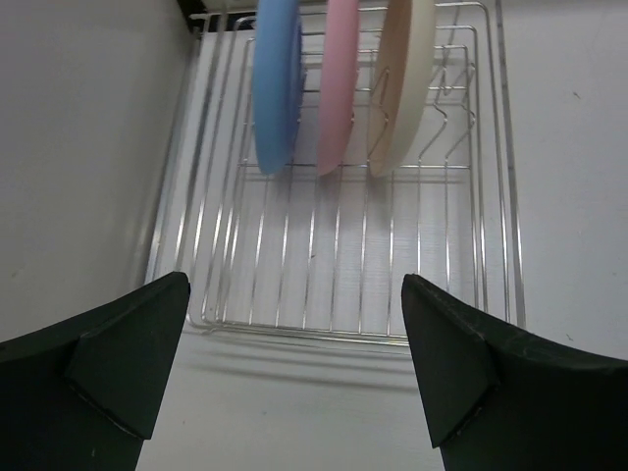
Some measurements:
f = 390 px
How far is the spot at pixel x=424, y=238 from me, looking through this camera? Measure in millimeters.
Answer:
Around 444 millimeters.
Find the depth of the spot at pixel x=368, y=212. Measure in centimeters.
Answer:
46.4 centimeters or so.
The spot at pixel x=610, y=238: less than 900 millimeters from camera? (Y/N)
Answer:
Y
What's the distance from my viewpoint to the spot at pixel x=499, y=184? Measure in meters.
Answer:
About 0.448 meters from the camera.
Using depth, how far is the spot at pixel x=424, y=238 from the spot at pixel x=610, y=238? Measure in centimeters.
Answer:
Looks like 19.6 centimeters.
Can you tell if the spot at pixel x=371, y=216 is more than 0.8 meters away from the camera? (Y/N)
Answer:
N
